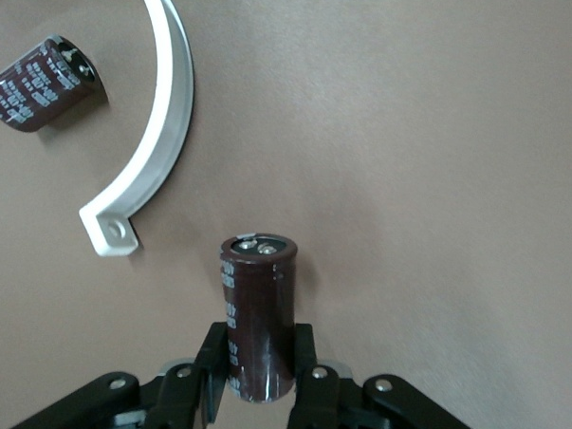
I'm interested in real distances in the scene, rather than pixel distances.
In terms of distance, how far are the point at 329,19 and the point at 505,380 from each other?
0.192m

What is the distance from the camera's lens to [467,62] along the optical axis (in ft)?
0.552

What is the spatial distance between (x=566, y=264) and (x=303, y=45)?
0.525ft

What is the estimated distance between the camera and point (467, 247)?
6.82 inches

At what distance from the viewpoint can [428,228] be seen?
0.176m

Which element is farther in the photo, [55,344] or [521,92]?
[55,344]

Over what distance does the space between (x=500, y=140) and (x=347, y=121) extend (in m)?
0.070

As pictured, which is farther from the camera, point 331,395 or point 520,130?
point 520,130

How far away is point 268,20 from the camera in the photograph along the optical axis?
7.18 inches

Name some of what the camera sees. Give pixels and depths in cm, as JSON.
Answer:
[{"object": "dark brown capacitor", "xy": [258, 314], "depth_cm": 13.3}, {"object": "white curved bracket", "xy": [158, 129], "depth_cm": 16.9}]

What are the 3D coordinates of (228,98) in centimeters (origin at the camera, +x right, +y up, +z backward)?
(-3.0, 5.9, -18.8)

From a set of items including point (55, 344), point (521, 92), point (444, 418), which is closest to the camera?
point (444, 418)

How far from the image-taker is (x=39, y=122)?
0.629 ft

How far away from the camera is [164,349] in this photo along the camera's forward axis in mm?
203

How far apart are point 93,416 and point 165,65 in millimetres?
142

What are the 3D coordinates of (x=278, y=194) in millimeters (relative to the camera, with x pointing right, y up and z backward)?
(-4, 10, -186)

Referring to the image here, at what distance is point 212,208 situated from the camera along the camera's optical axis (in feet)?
0.632

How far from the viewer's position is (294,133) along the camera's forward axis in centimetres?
18.3
